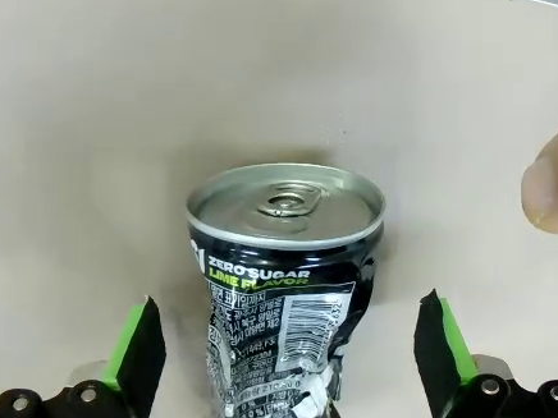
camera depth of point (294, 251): 3.9 inches
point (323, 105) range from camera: 5.4 inches
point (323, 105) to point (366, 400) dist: 5.0 inches
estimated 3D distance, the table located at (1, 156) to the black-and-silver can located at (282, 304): 3.8 inches
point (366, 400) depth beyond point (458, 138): 1.5 inches
